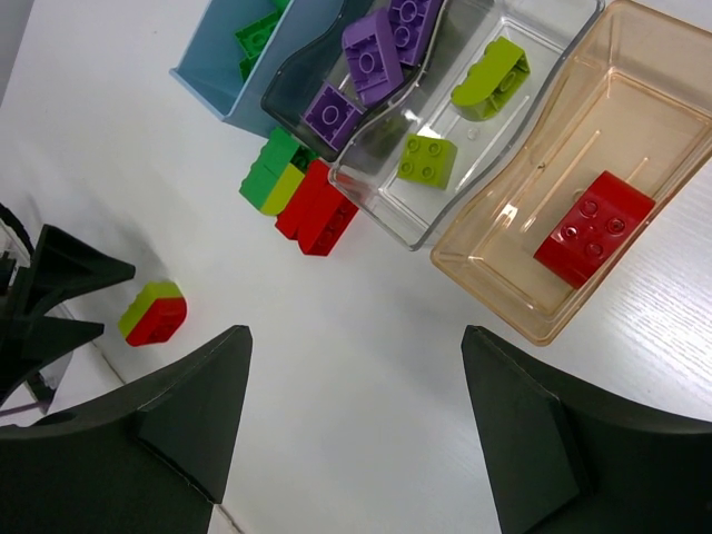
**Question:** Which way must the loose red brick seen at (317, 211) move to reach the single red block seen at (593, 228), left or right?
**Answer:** right

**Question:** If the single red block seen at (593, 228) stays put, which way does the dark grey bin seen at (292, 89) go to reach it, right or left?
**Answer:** right

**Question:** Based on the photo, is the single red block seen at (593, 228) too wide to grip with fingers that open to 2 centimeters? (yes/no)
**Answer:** yes

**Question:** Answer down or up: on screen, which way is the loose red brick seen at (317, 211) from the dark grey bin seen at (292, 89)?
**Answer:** down

